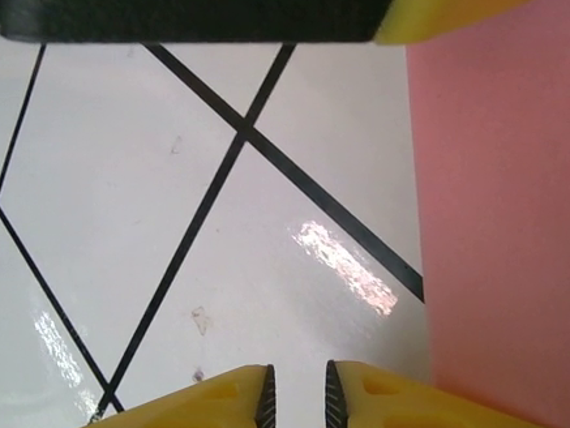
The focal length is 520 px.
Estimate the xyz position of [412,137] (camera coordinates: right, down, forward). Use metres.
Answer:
(0.025, -0.015, 0.100)

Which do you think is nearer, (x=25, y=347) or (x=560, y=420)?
(x=560, y=420)

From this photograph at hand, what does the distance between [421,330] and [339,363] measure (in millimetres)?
23

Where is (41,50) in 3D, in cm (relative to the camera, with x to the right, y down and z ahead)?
(-8.9, -6.0, 18.6)

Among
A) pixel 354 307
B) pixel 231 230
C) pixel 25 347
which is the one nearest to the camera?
pixel 354 307

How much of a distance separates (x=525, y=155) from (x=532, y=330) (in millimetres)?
30

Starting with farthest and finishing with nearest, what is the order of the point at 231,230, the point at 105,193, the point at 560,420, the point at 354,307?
1. the point at 105,193
2. the point at 231,230
3. the point at 354,307
4. the point at 560,420

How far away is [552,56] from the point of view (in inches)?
3.31

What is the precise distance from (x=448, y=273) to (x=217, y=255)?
6.1 cm

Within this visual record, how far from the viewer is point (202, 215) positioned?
0.14m

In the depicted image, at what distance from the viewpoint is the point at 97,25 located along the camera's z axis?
0.05 metres

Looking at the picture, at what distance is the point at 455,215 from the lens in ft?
0.31

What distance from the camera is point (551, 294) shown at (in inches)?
3.38

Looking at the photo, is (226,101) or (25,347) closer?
(226,101)

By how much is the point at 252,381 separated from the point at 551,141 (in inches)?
2.47

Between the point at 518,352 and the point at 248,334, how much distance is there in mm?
64

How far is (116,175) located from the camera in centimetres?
16.0

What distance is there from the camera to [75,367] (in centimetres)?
18.0

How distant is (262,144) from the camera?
0.405 ft

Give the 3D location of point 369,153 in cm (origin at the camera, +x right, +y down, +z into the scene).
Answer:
(1.8, -1.3, 10.6)

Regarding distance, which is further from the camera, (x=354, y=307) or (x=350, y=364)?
(x=354, y=307)

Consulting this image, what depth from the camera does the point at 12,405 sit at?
0.21 metres

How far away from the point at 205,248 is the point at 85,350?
0.232 ft
